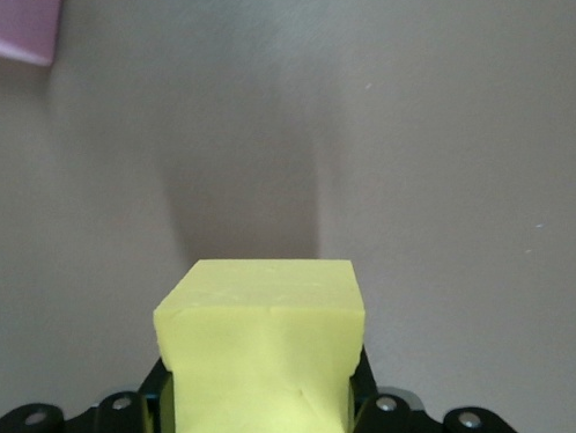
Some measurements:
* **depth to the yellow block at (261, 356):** 13.3 centimetres
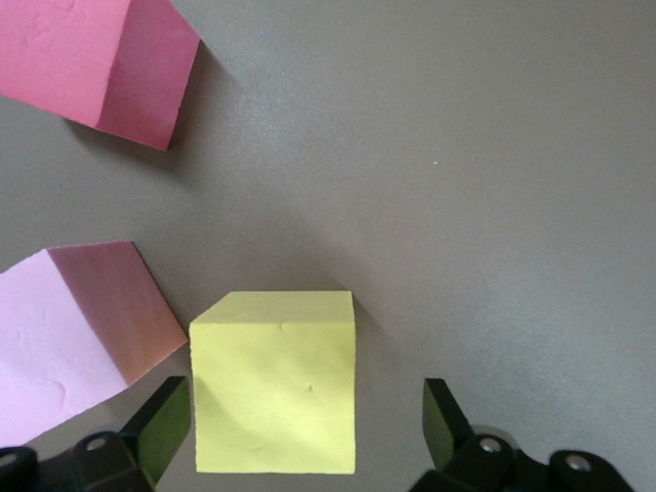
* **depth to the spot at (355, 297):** 20.7 centimetres
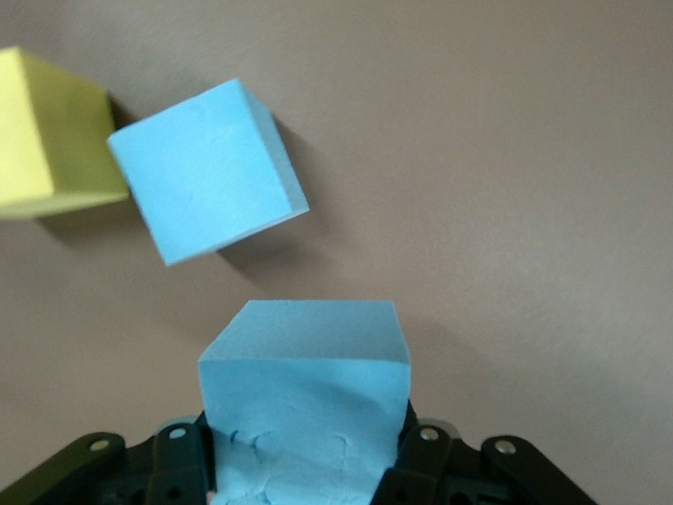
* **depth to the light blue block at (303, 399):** 11.6 centimetres
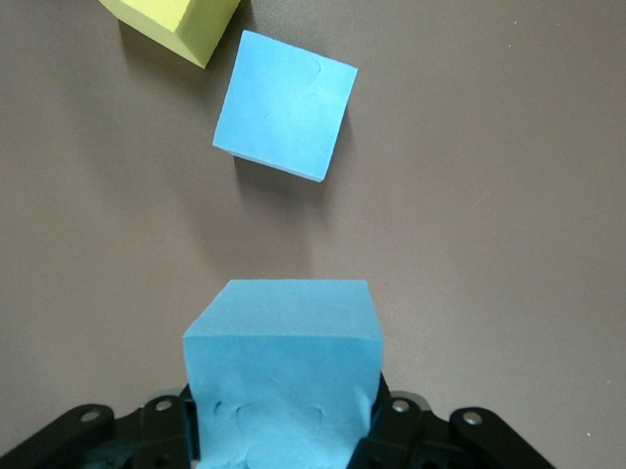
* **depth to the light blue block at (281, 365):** 11.3 centimetres
